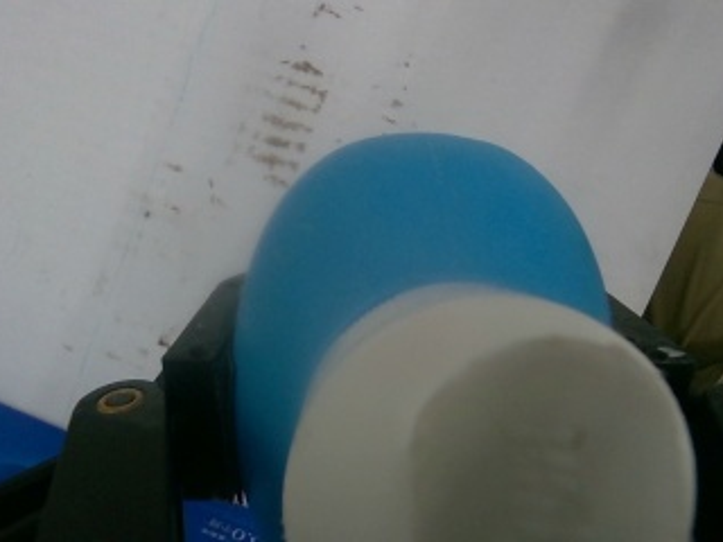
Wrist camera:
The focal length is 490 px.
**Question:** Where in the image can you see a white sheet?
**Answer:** column 46, row 170

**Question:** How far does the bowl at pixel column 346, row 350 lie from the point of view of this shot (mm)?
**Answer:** I can't tell, because I don't see any bowl.

